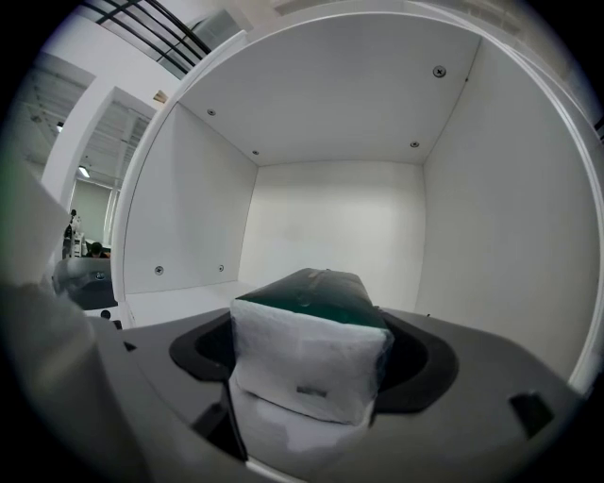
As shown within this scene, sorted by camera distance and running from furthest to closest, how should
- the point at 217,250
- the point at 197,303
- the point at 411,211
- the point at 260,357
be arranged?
the point at 217,250
the point at 411,211
the point at 197,303
the point at 260,357

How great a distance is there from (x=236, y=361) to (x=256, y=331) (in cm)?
4.0

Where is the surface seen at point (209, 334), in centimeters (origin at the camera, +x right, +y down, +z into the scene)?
(-5.5, 5.4, 6.5)

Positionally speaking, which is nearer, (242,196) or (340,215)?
(340,215)

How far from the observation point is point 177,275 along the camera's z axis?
19.2 cm

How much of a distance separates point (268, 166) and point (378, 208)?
0.278 meters

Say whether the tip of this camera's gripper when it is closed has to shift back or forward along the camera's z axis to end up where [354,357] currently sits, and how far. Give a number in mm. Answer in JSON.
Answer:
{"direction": "back", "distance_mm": 45}

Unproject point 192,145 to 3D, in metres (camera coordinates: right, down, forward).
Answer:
(-0.190, -0.163, 0.178)

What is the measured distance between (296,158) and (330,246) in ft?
0.675

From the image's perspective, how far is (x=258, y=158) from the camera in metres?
0.300

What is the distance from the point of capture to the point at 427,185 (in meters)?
0.197

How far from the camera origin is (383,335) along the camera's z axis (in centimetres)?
6.2

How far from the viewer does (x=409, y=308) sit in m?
0.204

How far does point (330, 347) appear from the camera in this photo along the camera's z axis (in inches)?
2.56

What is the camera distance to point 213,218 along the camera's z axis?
9.90 inches

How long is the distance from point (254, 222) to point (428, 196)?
1.197ft

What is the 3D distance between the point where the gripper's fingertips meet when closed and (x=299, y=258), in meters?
0.178

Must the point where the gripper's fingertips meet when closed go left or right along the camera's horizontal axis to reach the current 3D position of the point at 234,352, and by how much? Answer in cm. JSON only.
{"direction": "left", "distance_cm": 4.4}

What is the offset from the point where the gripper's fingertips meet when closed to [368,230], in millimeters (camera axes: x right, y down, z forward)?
(122, -73, 137)

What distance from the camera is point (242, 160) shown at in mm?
288

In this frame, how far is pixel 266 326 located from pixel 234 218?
28.5 centimetres

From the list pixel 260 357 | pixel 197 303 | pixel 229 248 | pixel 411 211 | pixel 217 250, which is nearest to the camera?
pixel 260 357

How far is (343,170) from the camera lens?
0.267m

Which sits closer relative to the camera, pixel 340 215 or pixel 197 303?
pixel 197 303

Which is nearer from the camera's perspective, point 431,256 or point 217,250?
point 431,256

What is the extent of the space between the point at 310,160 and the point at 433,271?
0.311 metres

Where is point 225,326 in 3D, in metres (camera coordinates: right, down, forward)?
(-0.052, 0.056, 0.078)
